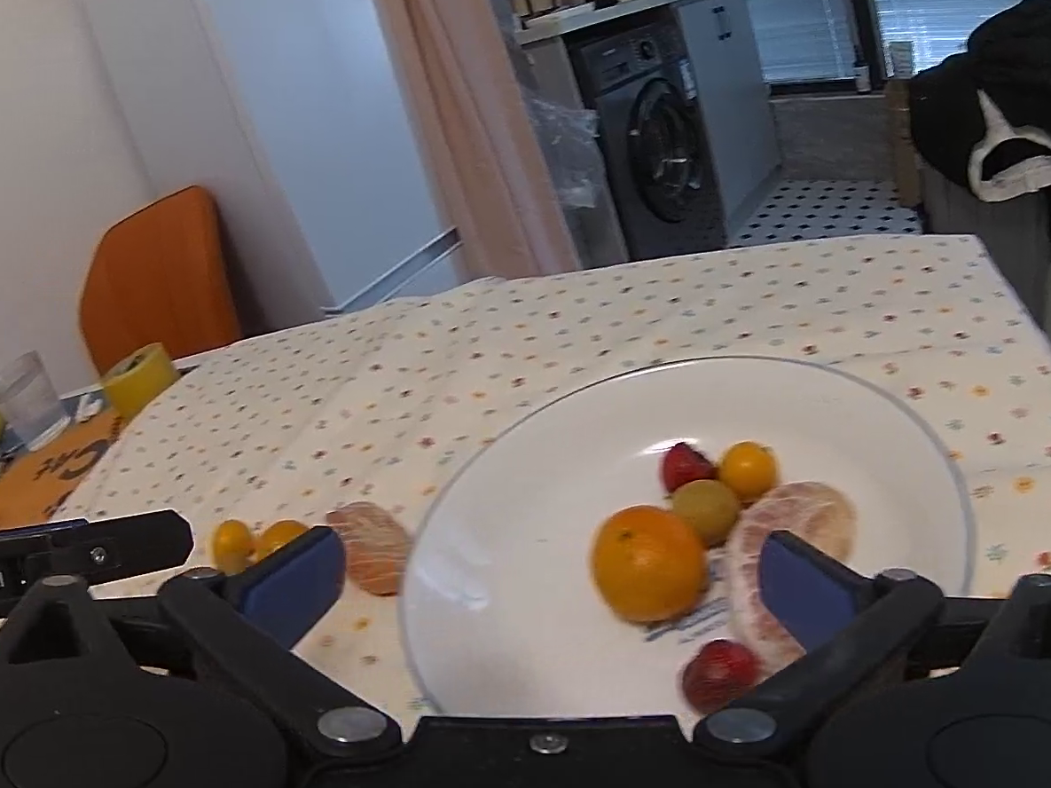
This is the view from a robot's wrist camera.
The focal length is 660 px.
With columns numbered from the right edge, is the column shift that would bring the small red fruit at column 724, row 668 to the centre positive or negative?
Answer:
positive
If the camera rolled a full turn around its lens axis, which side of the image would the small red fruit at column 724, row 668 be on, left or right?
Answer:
right
